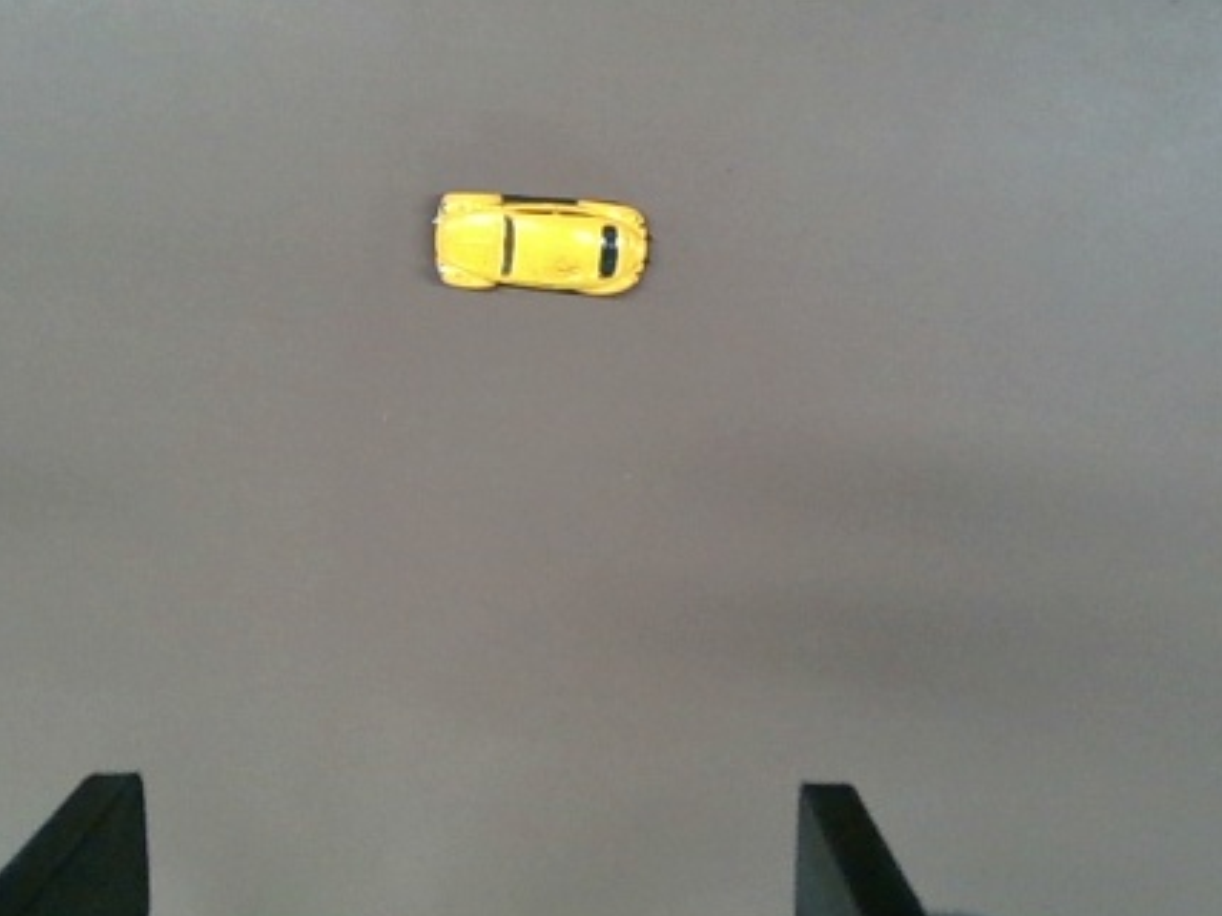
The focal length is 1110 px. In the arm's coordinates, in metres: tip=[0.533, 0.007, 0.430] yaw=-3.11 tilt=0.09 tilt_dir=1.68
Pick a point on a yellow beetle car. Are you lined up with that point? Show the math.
Yellow beetle car: pixel (499, 239)
Spot straight below the gripper: (518, 347)
Error right in the image: about -0.008 m
Error up in the image: about 0.059 m
Image right, in the arm's axes = (cos(yaw), sin(yaw)) = (cos(-3.11), sin(-3.11)) = (-1.000, -0.032)
Image up, in the arm's axes = (-sin(yaw), cos(yaw)) = (0.032, -1.000)
Move = error right * image right + error up * image up = -0.008 * (-1.000, -0.032) + 0.059 * (0.032, -1.000) = (0.010, -0.059) m
New position = tip + move = (0.533, 0.007) + (0.010, -0.059) = (0.543, -0.052) m
Length of the move = sqrt(0.010^2 + (-0.059)^2) = 0.060 m
Lined up (within 0.02 m)? 0.060 >= 0.02, so no
